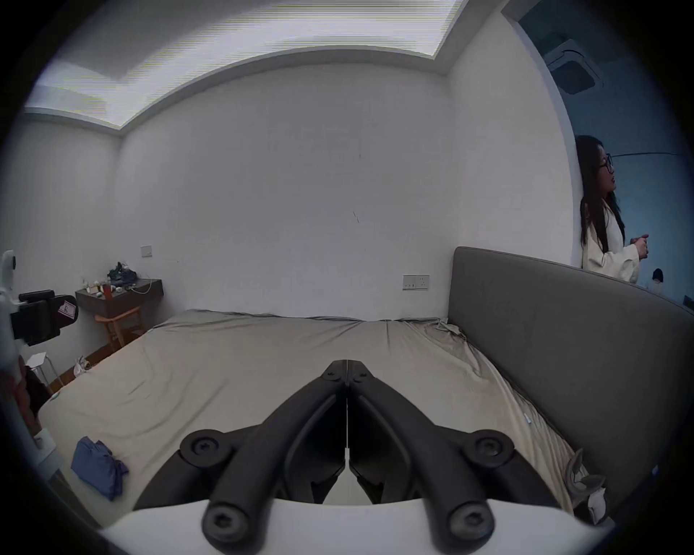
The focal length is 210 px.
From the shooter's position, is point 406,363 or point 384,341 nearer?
point 406,363

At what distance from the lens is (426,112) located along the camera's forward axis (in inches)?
40.53

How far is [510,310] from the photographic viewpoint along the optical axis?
675mm

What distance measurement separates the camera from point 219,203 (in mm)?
1159

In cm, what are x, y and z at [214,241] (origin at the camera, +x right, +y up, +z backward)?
(-90.7, 24.9, -121.4)

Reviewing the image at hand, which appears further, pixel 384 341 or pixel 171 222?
pixel 171 222

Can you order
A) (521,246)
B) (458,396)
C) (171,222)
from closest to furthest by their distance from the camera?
(458,396), (521,246), (171,222)

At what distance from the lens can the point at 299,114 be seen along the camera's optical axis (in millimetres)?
1038

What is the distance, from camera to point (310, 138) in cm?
108.2

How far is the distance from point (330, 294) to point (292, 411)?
1236 mm

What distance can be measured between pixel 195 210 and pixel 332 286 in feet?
3.72

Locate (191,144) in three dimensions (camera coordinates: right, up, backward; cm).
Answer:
(-117.6, 101.5, -104.1)

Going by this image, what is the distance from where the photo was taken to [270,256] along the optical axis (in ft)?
4.07

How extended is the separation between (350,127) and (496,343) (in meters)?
1.44

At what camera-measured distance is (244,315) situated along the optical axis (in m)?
1.29

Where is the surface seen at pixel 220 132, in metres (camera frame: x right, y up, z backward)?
(-0.902, 1.039, -1.038)

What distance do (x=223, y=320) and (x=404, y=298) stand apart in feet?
3.98

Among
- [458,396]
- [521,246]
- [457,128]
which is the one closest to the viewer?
[458,396]

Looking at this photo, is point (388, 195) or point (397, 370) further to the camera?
point (388, 195)

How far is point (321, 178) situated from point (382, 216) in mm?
436

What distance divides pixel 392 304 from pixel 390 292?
83 mm

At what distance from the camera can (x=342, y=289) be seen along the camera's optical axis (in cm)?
129.0

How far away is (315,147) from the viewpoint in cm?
109.7
